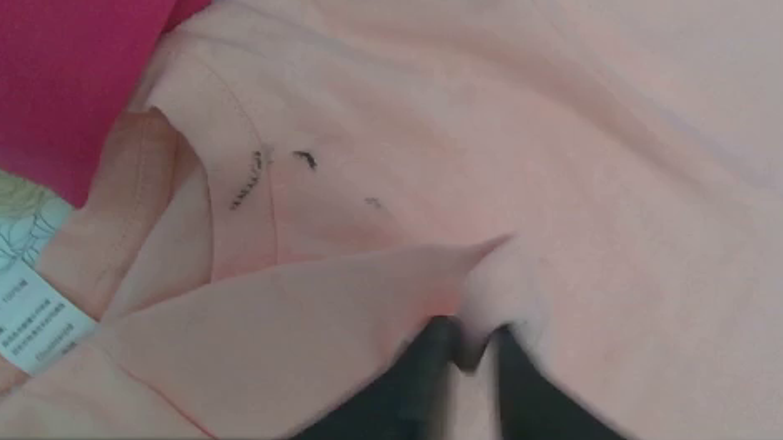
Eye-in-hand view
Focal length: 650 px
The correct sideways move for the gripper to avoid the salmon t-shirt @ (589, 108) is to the left.
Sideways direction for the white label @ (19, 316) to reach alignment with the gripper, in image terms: right.
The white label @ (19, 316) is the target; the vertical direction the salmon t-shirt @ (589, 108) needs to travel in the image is down.
